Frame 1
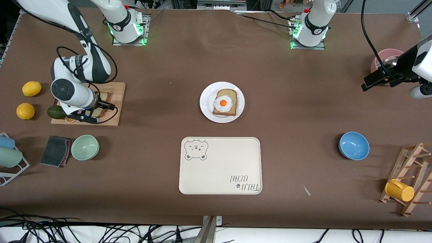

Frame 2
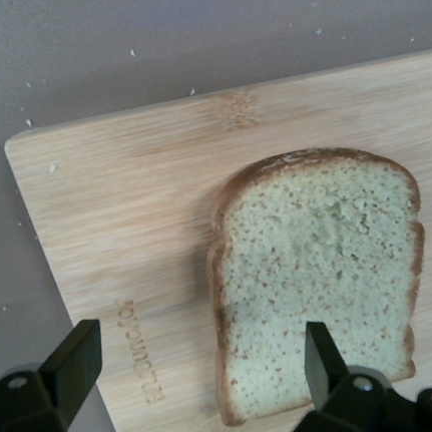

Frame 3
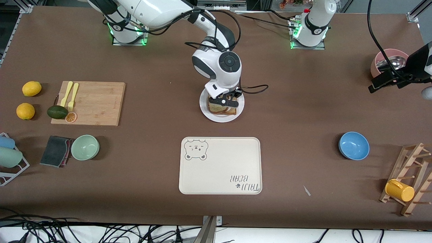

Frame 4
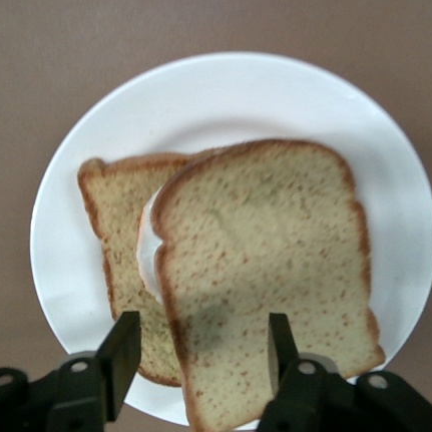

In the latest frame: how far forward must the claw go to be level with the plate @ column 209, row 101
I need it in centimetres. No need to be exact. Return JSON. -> {"result_cm": 5}
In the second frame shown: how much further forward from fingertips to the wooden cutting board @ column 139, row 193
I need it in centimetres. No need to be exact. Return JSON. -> {"result_cm": 2}
